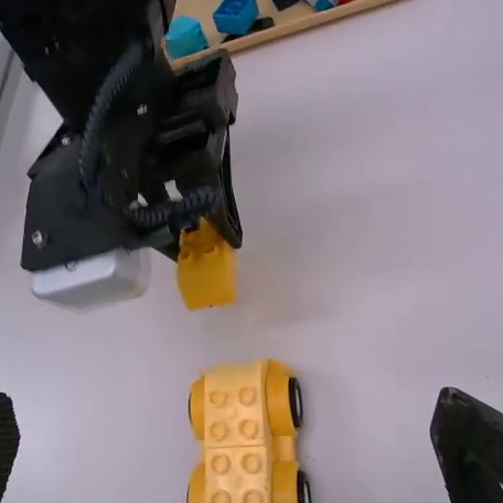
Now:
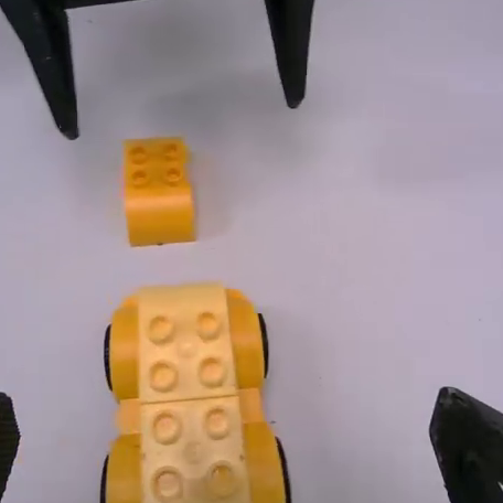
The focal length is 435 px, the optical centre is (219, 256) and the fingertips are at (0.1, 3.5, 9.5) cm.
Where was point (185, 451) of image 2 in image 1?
[231, 480]
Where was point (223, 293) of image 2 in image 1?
[258, 373]
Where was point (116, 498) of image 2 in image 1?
out of view
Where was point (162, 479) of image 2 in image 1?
[217, 497]
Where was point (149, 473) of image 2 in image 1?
[209, 493]
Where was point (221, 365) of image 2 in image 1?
[253, 424]
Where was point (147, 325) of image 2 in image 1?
[208, 396]
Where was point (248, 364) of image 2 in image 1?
[280, 419]
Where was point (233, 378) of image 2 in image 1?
[262, 433]
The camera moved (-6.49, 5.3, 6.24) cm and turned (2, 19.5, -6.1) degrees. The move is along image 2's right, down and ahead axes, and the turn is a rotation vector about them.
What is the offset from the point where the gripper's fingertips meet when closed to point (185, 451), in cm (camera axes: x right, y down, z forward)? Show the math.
Same point in image 1: (231, 480)
Lens distortion: small
Without the rotation = (231, 480) rotated by (-2, -19.5, 6.1) degrees = (50, 506)
Parallax in x = 50 - 185 = -135 px
Pixels from centre = 50 - 219 = -169 px
Depth = (focal length * move right - pixels from centre * move ahead) / parallax = (435 * (-6.49) - (-169) * 6.24) / (-135) = (-2823.15 - (-1054.56)) / (-135) = -1768.59 / (-135) = 13.1 cm
Right of the camera = (x - centre x) * depth / focal length = (185 - 219) * 13.1 / 435 = -1.0 cm
Down from the camera = (y - centre y) * depth / focal length = (451 - 256) * 13.1 / 435 = 5.9 cm
From the fingertips = (right, down, depth) - fingertips = (-1.0, 5.9, 13.1) - (0.1, 3.5, 9.5) = (-1.1, 2.4, 3.6) cm
Is that point where the fingertips would close? no
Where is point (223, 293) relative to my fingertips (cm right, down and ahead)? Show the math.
Same point in image 1: (258, 373)
Lens distortion: small
Without the rotation = (258, 373) rotated by (-2, -19.5, 6.1) degrees = (93, 389)
Parallax in x = 93 - 223 = -130 px
Pixels from centre = 93 - 219 = -126 px
Depth = (focal length * move right - pixels from centre * move ahead) / parallax = (435 * (-6.49) - (-126) * 6.24) / (-130) = (-2823.15 - (-786.24)) / (-130) = -2036.91 / (-130) = 15.7 cm
Right of the camera = (x - centre x) * depth / focal length = (223 - 219) * 15.7 / 435 = 0.1 cm
Down from the camera = (y - centre y) * depth / focal length = (293 - 256) * 15.7 / 435 = 1.3 cm
From the fingertips = (right, down, depth) - fingertips = (0.1, 1.3, 15.7) - (0.1, 3.5, 9.5) = (0.0, -2.2, 6.2) cm
Is that point where the fingertips would close? no
